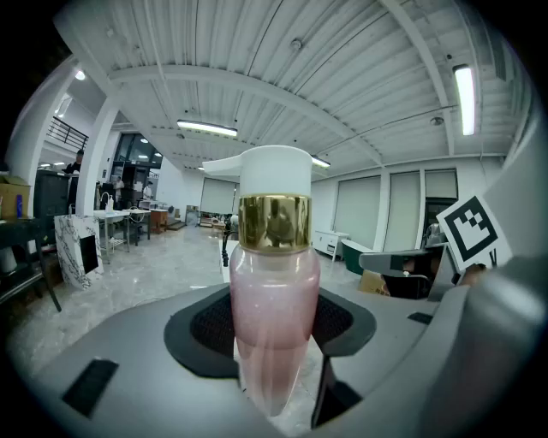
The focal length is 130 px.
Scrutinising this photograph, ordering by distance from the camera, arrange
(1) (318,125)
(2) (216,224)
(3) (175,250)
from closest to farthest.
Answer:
(1) (318,125), (3) (175,250), (2) (216,224)

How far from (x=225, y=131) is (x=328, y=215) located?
408.7cm

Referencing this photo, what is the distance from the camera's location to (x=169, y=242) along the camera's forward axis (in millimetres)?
2959

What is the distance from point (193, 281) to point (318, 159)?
11.896 feet

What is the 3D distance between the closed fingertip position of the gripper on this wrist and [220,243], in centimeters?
202.8

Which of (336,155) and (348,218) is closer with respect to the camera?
(336,155)

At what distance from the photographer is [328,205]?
452.6 cm

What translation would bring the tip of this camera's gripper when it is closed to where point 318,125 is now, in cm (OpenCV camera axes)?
(93.4, -197.1, 205.0)

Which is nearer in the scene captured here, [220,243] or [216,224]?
[220,243]

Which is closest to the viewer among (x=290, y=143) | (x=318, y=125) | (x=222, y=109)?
(x=222, y=109)

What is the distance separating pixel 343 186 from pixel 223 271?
14.676 feet

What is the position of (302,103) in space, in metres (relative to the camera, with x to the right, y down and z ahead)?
(0.488, -1.809, 1.562)

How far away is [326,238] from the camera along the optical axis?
3.773m

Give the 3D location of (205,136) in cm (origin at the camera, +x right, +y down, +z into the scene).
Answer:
(-170.2, -218.1, 277.4)

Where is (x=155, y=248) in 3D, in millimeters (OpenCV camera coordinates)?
(-2654, 642, 2346)

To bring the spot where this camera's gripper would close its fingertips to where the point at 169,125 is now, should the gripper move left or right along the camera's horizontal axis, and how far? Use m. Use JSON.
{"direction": "left", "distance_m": 2.537}

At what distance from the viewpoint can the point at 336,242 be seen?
342.0 centimetres

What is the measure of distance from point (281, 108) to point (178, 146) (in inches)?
147.59

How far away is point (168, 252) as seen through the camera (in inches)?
92.08

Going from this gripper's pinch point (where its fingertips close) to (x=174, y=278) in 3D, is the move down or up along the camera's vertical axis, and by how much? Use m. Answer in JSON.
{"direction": "down", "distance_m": 0.800}

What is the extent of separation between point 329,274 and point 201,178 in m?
5.947

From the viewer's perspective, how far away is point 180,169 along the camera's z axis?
4716mm

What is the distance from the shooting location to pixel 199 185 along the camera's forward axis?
520.8 centimetres

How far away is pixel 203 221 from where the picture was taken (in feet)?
17.643

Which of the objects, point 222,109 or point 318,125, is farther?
point 318,125

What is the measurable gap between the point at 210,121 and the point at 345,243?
430.4 cm

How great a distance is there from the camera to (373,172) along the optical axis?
299.7cm
